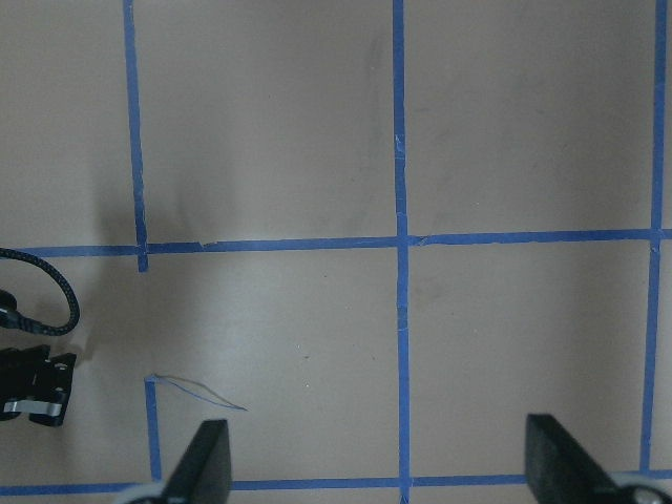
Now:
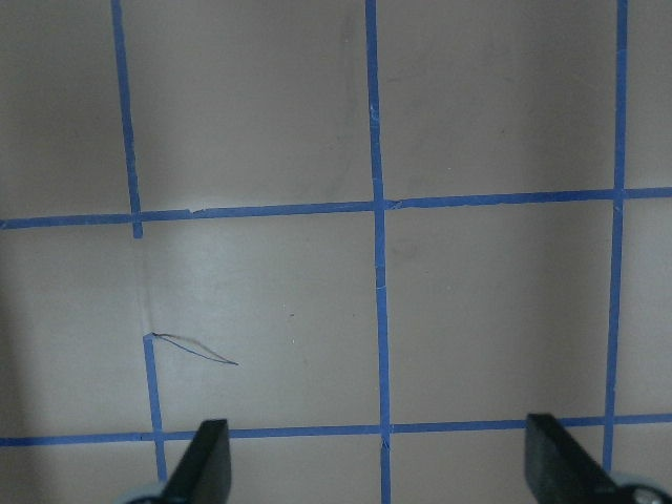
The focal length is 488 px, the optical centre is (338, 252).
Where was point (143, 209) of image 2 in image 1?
[149, 241]
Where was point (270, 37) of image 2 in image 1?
[291, 62]
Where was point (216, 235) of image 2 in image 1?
[228, 270]
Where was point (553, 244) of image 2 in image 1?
[587, 285]
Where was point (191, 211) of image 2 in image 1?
[201, 244]
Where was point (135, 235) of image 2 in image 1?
[140, 269]
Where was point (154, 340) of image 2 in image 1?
[157, 382]
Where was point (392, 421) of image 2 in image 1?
[412, 474]
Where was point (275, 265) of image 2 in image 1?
[290, 303]
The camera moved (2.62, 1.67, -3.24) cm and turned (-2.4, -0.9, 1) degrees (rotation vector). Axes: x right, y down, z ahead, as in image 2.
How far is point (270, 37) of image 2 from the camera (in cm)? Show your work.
Match in image 1: (291, 62)
Lens distortion: small
Without the rotation = (291, 62) rotated by (2.4, 0.9, -1) degrees = (294, 39)
Parallax in x = 294 - 270 = 24 px
Pixels from centre = 294 - 338 = -44 px
Depth = (focal length * move right - pixels from centre * move ahead) / parallax = (488 * 2.62 - (-44) * (-3.24)) / 24 = (1278.56 - 142.56) / 24 = 1136 / 24 = 47.3 cm
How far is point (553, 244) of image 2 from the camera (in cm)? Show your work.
Match in image 1: (587, 285)
Lens distortion: small
Without the rotation = (587, 285) rotated by (2.4, 0.9, -1) degrees = (597, 260)
Parallax in x = 597 - 553 = 44 px
Pixels from centre = 597 - 338 = 259 px
Depth = (focal length * move right - pixels from centre * move ahead) / parallax = (488 * 2.62 - 259 * (-3.24)) / 44 = (1278.56 - (-839.16)) / 44 = 2117.72 / 44 = 48.1 cm
